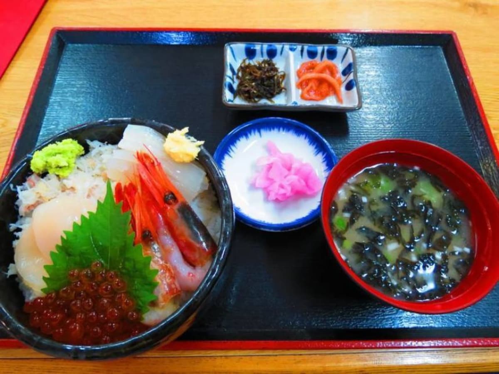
- Identify whichever of the sashimi slice near (172, 168) and the red pickled vegetable near (319, 80) lies farther from the camera.
= red pickled vegetable
- How long is the sashimi slice near (172, 168) from one end to the other (meters)?
= 0.073
- distance camera the rectangular blue and white dish near (290, 67)
(Unit: meters)
= 0.512
- gripper aperture needed for the red pickled vegetable near (319, 80) (meters)?
= 0.044
